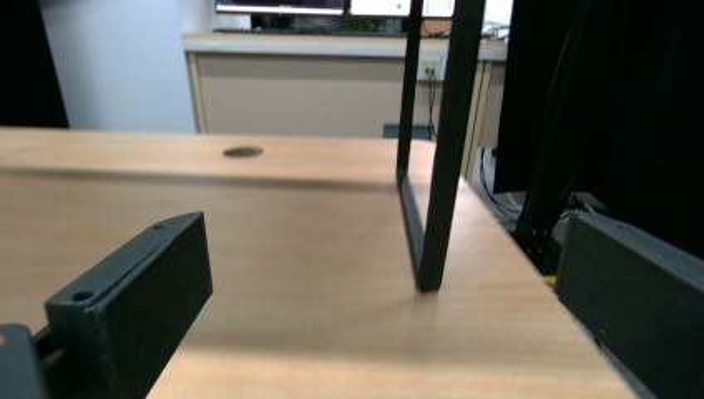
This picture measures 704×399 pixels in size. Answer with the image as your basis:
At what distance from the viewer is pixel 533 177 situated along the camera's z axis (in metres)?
1.303

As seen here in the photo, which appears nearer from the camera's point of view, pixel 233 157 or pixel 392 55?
pixel 233 157

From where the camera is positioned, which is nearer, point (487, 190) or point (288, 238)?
point (288, 238)

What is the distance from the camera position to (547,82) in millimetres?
1214

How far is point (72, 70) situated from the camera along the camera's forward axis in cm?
140.8

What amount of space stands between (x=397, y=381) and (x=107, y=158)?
1.574ft

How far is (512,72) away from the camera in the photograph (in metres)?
1.230

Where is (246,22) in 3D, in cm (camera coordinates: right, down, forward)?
(-49.9, -84.1, 171.1)

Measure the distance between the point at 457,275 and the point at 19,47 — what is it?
1.662 meters

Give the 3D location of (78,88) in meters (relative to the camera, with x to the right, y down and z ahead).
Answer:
(-1.094, -0.442, 1.437)

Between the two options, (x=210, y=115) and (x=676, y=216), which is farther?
(x=210, y=115)

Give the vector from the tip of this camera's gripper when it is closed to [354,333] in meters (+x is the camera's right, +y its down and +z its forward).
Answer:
(-0.007, 0.070, 0.095)

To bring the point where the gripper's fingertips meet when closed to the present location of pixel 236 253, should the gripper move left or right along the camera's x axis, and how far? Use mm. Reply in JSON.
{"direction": "left", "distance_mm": 99}

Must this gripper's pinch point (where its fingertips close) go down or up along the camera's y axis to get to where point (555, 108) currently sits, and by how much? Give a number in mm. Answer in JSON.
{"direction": "up", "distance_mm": 305}

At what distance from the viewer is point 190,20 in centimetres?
140.2

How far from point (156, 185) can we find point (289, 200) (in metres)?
0.151

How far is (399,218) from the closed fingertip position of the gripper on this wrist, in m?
0.239

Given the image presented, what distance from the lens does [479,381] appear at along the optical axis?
0.178 meters

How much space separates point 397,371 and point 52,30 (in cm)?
179.0

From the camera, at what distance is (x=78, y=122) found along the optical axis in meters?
1.490

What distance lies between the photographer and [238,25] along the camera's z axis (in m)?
1.703

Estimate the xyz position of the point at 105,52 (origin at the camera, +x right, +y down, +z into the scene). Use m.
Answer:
(-0.945, -0.564, 1.376)

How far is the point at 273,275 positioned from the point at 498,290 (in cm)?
15.7

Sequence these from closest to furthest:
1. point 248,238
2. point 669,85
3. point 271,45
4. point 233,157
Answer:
1. point 248,238
2. point 233,157
3. point 669,85
4. point 271,45

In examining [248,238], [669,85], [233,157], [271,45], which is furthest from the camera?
[271,45]

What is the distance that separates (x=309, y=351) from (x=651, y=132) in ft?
4.246

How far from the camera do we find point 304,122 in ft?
4.899
